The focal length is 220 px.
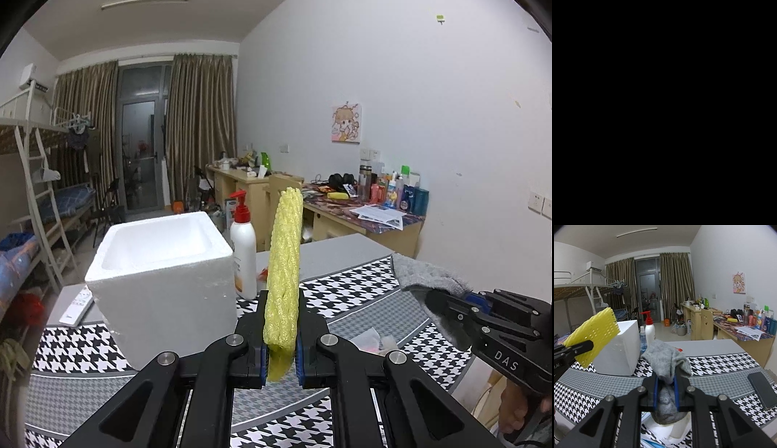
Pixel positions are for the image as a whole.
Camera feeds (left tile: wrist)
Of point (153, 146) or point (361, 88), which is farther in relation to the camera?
point (153, 146)

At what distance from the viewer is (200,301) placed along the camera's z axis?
232mm

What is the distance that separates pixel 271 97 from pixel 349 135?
142.7 cm

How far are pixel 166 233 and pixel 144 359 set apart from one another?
8.03 inches

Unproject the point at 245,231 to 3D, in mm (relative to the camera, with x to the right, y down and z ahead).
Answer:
(-50, 12, 367)

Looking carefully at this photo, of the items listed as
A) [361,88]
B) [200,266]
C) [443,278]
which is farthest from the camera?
[361,88]

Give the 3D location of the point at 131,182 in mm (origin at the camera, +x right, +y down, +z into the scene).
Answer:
(-2448, -743, 3184)

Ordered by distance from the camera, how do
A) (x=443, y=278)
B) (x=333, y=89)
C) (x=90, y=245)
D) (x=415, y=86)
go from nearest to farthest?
(x=443, y=278) < (x=415, y=86) < (x=333, y=89) < (x=90, y=245)

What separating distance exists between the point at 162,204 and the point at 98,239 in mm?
1414

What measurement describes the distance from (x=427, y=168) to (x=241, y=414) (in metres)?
1.342

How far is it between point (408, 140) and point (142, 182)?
375.9 centimetres

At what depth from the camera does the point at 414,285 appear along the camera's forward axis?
0.499 ft

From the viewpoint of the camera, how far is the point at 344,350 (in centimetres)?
6.9

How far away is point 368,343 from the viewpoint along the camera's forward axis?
267 mm

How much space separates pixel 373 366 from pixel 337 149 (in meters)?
1.778

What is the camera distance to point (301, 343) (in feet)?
0.254

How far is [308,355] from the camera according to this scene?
71mm

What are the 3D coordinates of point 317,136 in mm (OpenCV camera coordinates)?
(362, -771, 1840)

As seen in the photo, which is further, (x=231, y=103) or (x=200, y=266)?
(x=231, y=103)

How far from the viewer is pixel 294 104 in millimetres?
2046

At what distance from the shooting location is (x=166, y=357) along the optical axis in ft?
0.205

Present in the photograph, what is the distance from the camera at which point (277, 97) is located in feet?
7.588

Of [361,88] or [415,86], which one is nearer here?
[415,86]
